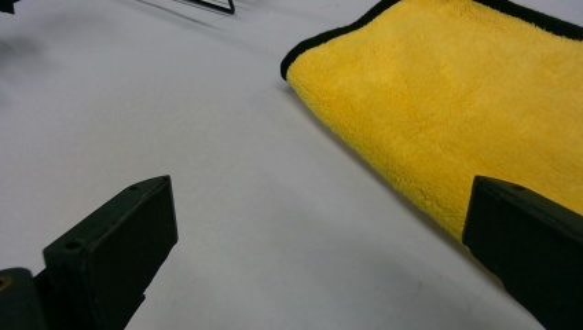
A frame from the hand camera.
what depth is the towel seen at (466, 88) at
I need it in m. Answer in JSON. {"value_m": 0.165}
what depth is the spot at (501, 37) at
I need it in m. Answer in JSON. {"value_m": 0.183}
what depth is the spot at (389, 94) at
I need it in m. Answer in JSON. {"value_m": 0.170}
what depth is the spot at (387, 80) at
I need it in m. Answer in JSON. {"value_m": 0.177}
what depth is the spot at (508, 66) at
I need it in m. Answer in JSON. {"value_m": 0.168}
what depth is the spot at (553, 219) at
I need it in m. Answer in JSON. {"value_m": 0.064}
